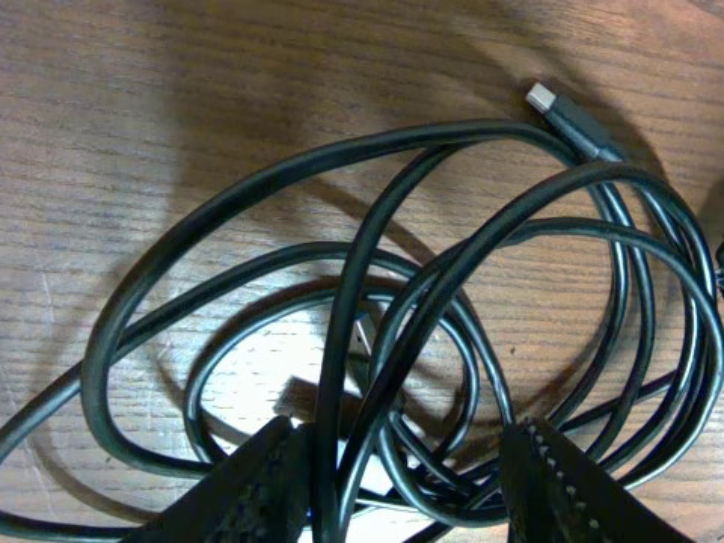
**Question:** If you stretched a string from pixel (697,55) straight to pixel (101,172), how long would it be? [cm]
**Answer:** Around 16.9 cm

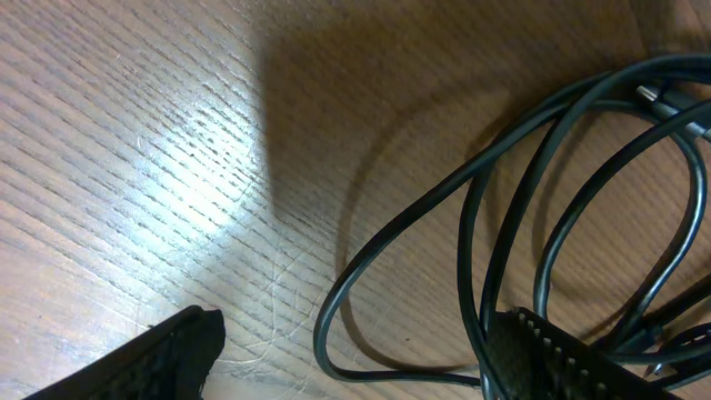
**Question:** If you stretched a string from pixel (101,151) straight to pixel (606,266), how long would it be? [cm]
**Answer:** Around 20.3 cm

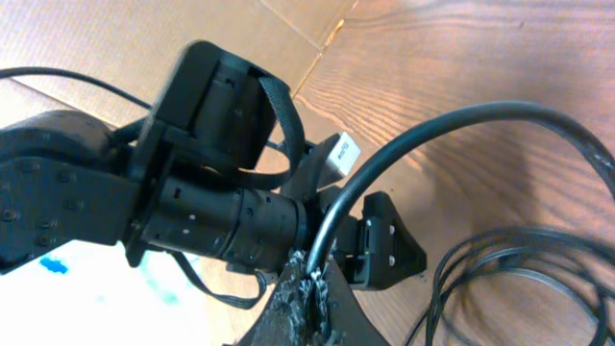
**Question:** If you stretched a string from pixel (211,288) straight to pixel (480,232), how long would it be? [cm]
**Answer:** Around 54.4 cm

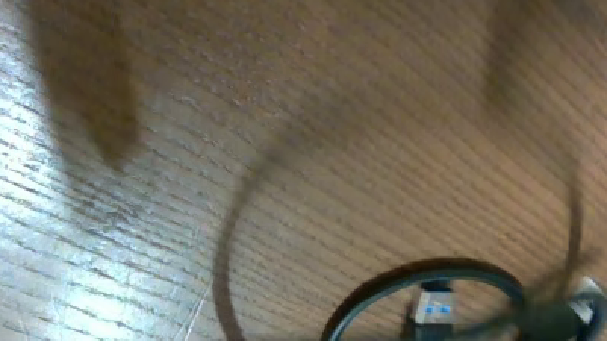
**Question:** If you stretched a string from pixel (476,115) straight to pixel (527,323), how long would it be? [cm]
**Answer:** Around 9.2 cm

